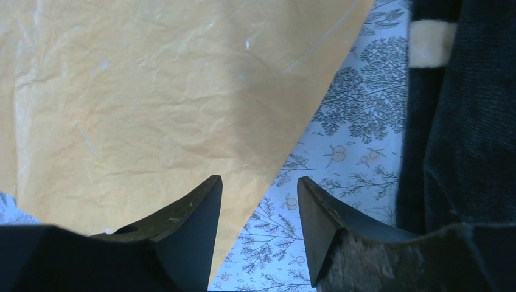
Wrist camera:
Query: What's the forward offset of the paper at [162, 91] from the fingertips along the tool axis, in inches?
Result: 5.0 in
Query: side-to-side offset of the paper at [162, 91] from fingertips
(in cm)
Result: left by 9.6 cm
